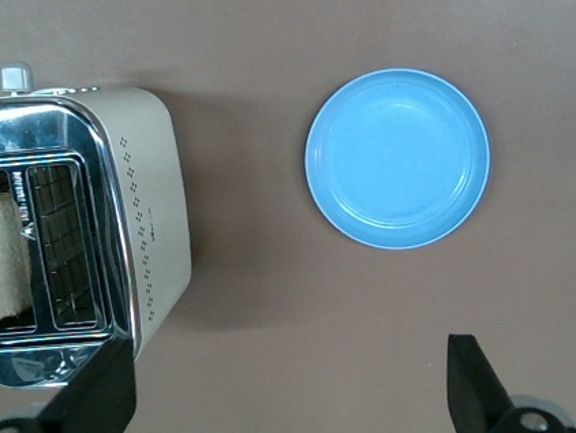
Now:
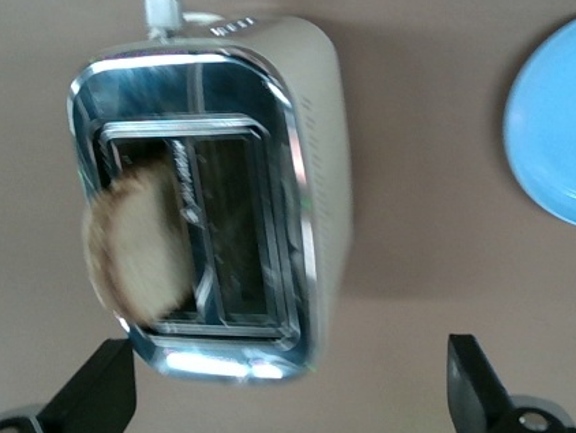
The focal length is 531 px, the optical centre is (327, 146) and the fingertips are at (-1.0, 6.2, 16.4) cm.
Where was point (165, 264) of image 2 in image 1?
[4, 276]
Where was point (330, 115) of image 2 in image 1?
[165, 163]
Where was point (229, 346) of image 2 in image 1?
[60, 349]
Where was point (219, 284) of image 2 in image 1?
[53, 294]
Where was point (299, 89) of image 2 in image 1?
[120, 132]
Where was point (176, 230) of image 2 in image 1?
[17, 248]
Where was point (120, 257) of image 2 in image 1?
out of view
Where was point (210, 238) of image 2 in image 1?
[45, 252]
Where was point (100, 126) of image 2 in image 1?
out of view
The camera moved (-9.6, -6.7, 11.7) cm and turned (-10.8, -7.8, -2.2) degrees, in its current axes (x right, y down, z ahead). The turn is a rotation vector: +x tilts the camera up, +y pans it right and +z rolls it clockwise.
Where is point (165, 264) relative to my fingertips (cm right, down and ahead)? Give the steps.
Same point in image 1: (4, 276)
Lens distortion: small
Without the rotation = (4, 276) rotated by (10.8, 7.8, 2.2) degrees = (100, 158)
Shift in y = 158 - 264 = -106 px
Pixels from centre = 158 - 146 = 12 px
Depth = (focal length × move down - pixels from centre × move ahead) / shift = (531 × (-6.7) - 12 × 11.7) / (-106) = (-3557.7 - 140.4) / (-106) = -3698.1 / (-106) = 34.9 cm
Right of the camera = (x - centre x) × depth / focal length = (165 - 327) × 34.9 / 531 = -10.6 cm
Down from the camera = (y - centre y) × depth / focal length = (264 - 146) × 34.9 / 531 = 7.8 cm
Offset = (right, down, depth) - fingertips = (-10.6, 7.8, 34.9) - (-1.0, 6.2, 16.4) = (-9.6, 1.6, 18.5) cm
Between the fingers? no
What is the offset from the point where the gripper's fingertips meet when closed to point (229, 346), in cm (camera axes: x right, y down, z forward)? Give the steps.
Same point in image 1: (60, 349)
Lens distortion: small
Without the rotation = (60, 349) rotated by (10.8, 7.8, 2.2) degrees = (151, 225)
Shift in y = 225 - 346 = -121 px
Pixels from centre = 225 - 146 = 79 px
Depth = (focal length × move down - pixels from centre × move ahead) / shift = (531 × (-6.7) - 79 × 11.7) / (-121) = (-3557.7 - 924.3) / (-121) = -4482 / (-121) = 37.0 cm
Right of the camera = (x - centre x) × depth / focal length = (229 - 327) × 37.0 / 531 = -6.8 cm
Down from the camera = (y - centre y) × depth / focal length = (346 - 146) × 37.0 / 531 = 13.9 cm
Offset = (right, down, depth) - fingertips = (-6.8, 13.9, 37.0) - (-1.0, 6.2, 16.4) = (-5.8, 7.7, 20.6) cm
Between the fingers? no
